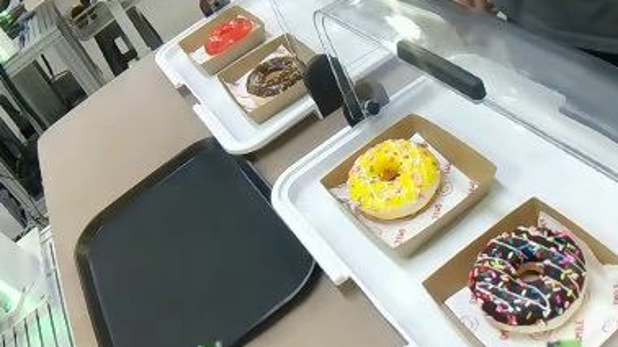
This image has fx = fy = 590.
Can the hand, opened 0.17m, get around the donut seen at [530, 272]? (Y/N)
Y

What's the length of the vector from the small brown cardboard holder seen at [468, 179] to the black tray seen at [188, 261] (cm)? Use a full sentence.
The distance separating the small brown cardboard holder seen at [468, 179] and the black tray seen at [188, 261] is roughly 33.0cm.

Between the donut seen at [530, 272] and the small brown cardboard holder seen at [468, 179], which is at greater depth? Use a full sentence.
Comparing the small brown cardboard holder seen at [468, 179] and the donut seen at [530, 272], the more distant object is the small brown cardboard holder.

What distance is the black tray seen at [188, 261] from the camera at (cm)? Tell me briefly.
The black tray seen at [188, 261] sits 65.7cm from the camera.

